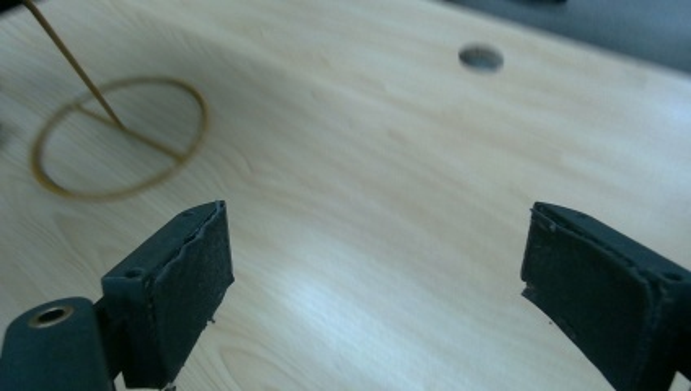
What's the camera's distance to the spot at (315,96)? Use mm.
363 millimeters
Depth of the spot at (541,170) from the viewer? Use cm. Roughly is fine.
31 centimeters
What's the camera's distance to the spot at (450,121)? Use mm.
341 millimeters
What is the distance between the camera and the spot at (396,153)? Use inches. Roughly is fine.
13 inches
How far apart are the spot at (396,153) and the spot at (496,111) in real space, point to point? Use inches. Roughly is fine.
5 inches
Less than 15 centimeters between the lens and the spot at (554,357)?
No
